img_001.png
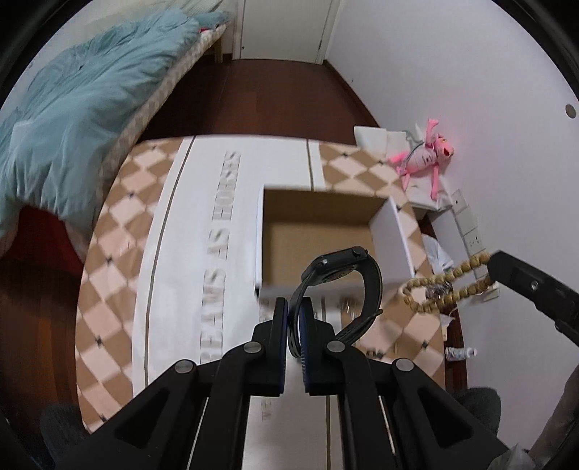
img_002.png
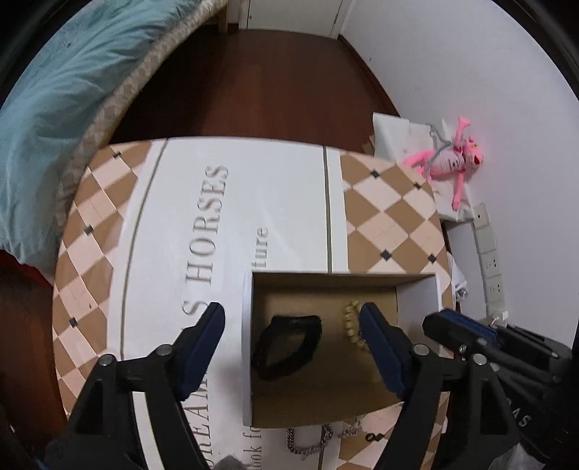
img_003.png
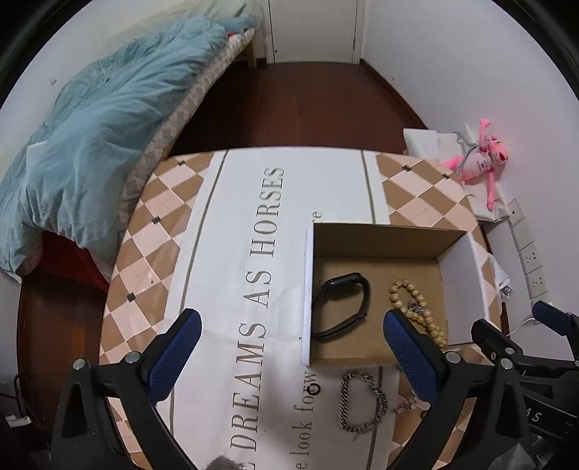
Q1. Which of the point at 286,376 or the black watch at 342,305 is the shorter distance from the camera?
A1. Between the point at 286,376 and the black watch at 342,305, the lens is nearest to the point at 286,376.

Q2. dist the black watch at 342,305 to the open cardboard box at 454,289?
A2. The direct distance between the black watch at 342,305 and the open cardboard box at 454,289 works out to 13.7 centimeters.

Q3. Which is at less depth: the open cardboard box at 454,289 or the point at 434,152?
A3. Of the open cardboard box at 454,289 and the point at 434,152, the lower depth value goes to the open cardboard box at 454,289.

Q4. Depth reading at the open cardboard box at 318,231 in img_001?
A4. The distance from the camera to the open cardboard box at 318,231 in img_001 comes out to 32.0 centimeters.

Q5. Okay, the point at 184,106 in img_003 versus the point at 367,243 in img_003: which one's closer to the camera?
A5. The point at 184,106 in img_003 and the point at 367,243 in img_003 differ in depth, and the closer of them is the point at 367,243 in img_003.

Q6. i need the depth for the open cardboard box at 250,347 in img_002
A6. The camera sees the open cardboard box at 250,347 in img_002 at a depth of 14.0 centimeters.

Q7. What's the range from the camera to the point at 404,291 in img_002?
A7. Seen from the camera, the point at 404,291 in img_002 lies at a depth of 22.7 centimeters.

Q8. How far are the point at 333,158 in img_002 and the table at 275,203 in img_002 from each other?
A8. From the point at 333,158 in img_002 to the table at 275,203 in img_002 it is 11.2 centimeters.

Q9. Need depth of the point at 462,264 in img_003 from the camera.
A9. The point at 462,264 in img_003 has a depth from the camera of 19.0 centimeters.

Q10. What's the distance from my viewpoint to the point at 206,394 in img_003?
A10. Looking through the camera, the point at 206,394 in img_003 is about 18.8 centimeters away.

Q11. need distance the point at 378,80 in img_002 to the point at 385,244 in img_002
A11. The distance of the point at 378,80 in img_002 from the point at 385,244 in img_002 is about 143.0 centimeters.

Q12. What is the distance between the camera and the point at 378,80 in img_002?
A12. From where the picture was taken, the point at 378,80 in img_002 is about 107.4 centimeters away.

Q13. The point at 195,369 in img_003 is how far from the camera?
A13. The distance from the camera to the point at 195,369 in img_003 is 20.0 centimeters.

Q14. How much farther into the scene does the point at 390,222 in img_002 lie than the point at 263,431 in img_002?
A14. The range offset of the point at 390,222 in img_002 beyond the point at 263,431 in img_002 is 10.2 centimeters.

